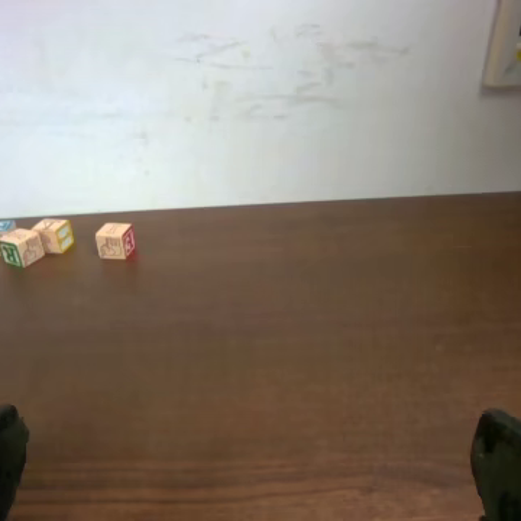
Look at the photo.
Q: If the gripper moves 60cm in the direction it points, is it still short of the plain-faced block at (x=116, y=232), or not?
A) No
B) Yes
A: A
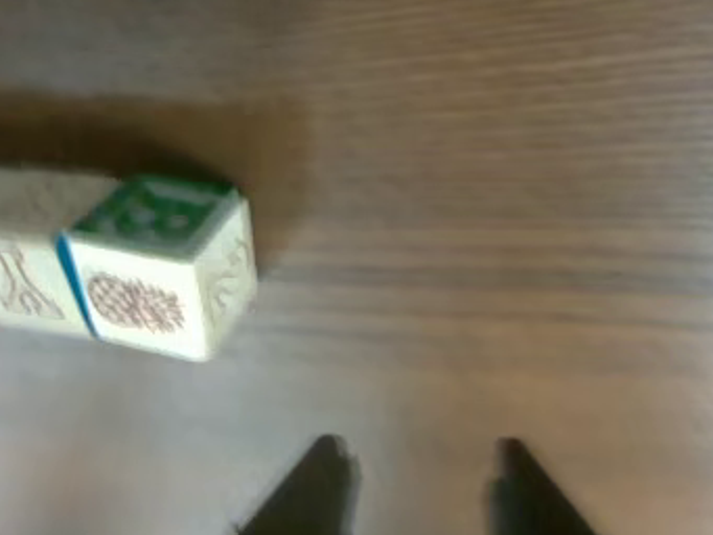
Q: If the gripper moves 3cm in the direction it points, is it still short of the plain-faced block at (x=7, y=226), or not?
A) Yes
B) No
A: A
